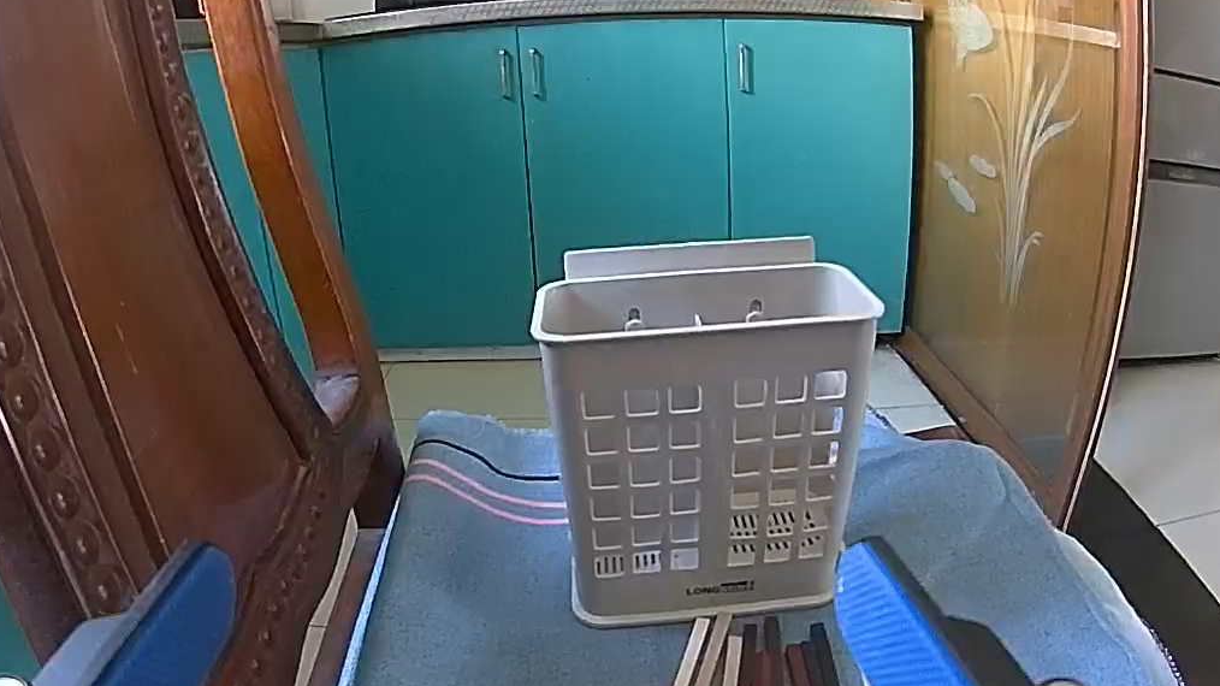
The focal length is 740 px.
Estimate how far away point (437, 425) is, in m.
0.465
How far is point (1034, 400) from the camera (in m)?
1.050
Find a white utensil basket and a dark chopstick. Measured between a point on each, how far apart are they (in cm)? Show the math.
White utensil basket: at (706, 373), depth ≈ 29.2 cm
Dark chopstick: at (753, 656), depth ≈ 31.0 cm
Offset in the image plane ≈ 13.6 cm
Depth offset = 31.0 - 29.2 = 1.8 cm
Distance = sqrt(offset in the image plane^2 + depth offset^2) = sqrt(13.6^2 + 1.8^2) = 13.7 cm
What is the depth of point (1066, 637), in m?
0.270
